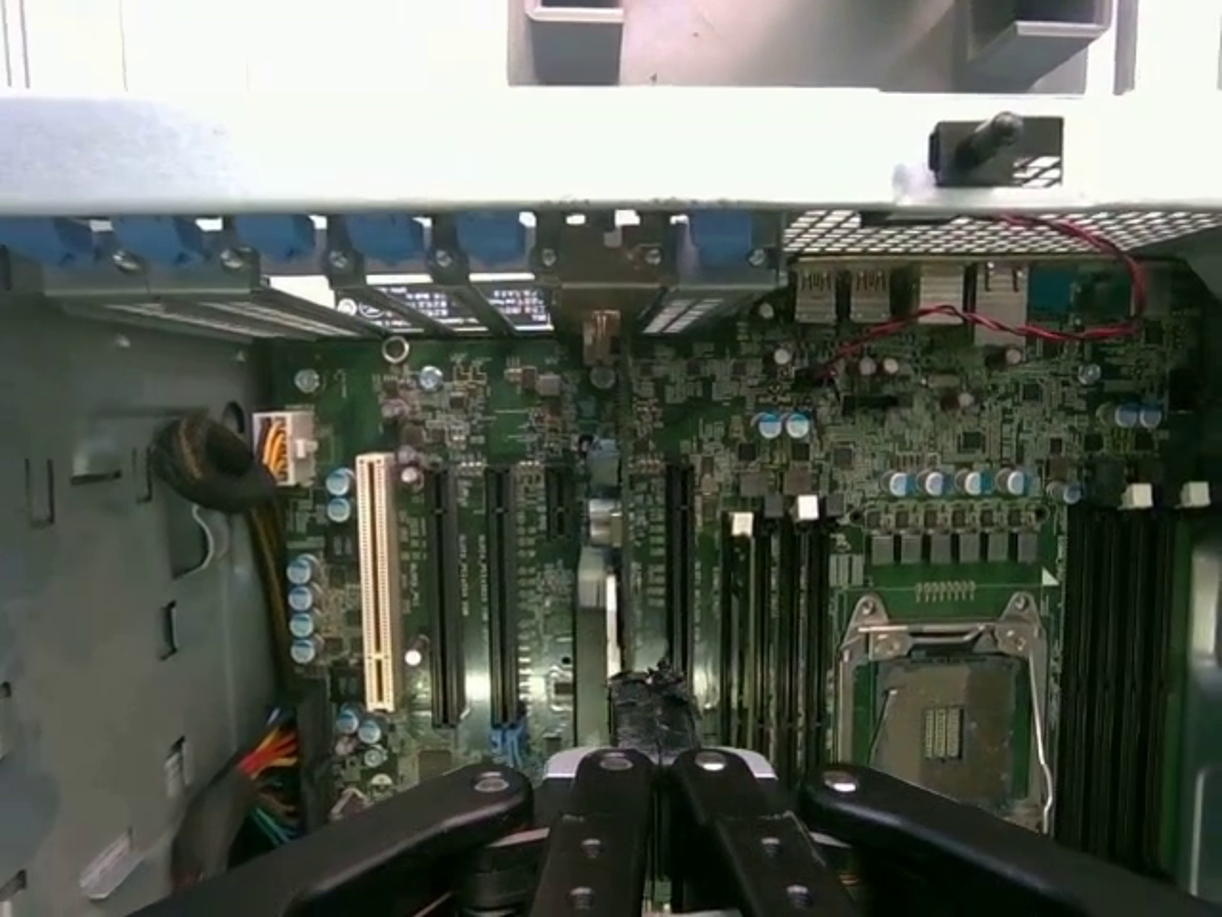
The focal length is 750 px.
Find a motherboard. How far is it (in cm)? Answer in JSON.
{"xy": [795, 514], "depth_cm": 24.8}
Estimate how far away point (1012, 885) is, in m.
0.08
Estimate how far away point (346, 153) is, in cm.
10.5
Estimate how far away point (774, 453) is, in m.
0.26
